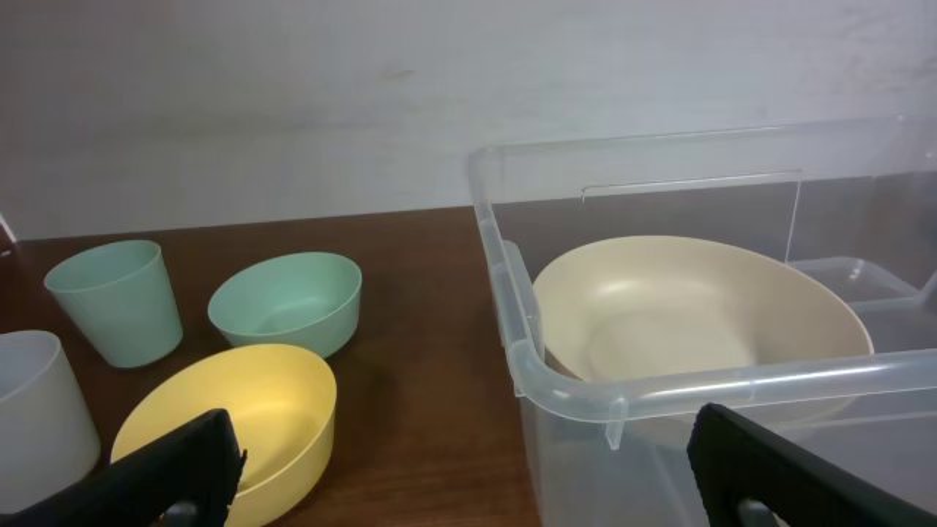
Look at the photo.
Left of the end effector or right of it, where's the teal bowl at (287,302)?
Answer: The teal bowl at (287,302)? left.
Left of the end effector or right of it, where's the yellow bowl at (268,381)?
Answer: The yellow bowl at (268,381)? left.
Left of the end effector or right of it, where's the container at (811,192)?
Answer: The container at (811,192)? right.
Tell me the along-axis distance from the gripper's tips to the container at (811,192). Report lengths in m.
Answer: Around 0.326 meters forward.
How far in front of the tool tip does the teal bowl at (287,302) sit along the tool axis, ignoring sideways offset in m?
Answer: Looks like 0.295 meters.
Distance the end effector must still advance to come level with the yellow bowl at (268,381) in m?
Answer: 0.179 meters in the pointing direction.
